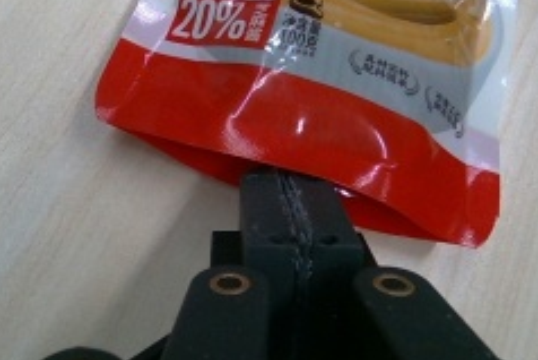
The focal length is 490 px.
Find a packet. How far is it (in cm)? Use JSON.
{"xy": [313, 55], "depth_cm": 10.8}
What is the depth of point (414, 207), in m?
0.11
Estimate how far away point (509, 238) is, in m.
0.12
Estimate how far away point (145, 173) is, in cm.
11.3
